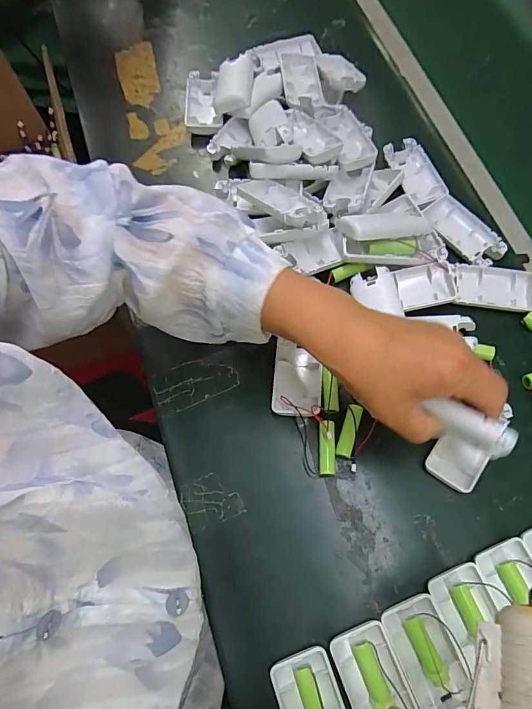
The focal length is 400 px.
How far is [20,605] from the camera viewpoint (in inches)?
6.81

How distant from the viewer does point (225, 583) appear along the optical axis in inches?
12.23

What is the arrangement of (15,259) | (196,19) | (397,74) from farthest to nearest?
(196,19), (397,74), (15,259)

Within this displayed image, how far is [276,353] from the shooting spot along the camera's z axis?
0.392 m

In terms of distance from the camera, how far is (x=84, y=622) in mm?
202

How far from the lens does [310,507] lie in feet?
1.105

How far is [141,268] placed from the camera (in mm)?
290

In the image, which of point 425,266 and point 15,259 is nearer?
point 15,259

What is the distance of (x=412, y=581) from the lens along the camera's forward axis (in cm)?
29.8

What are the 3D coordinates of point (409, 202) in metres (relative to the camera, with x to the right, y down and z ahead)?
(0.163, -0.160, 0.451)

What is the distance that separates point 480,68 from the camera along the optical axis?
594 millimetres

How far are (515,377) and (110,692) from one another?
398mm

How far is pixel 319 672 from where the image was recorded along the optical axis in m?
0.278

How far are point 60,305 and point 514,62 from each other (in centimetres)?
65.9

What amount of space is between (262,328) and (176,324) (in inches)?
3.15

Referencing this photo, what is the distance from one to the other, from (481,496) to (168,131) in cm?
54.5

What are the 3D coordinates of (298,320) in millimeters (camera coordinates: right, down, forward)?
(25, -19, 266)

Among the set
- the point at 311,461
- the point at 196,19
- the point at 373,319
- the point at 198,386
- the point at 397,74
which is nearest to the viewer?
the point at 373,319

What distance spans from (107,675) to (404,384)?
23.5cm

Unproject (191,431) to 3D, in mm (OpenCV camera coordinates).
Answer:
(-66, 78, 381)

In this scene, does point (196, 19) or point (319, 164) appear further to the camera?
point (196, 19)

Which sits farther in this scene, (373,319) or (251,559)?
(251,559)

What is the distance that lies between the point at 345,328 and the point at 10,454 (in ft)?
0.652
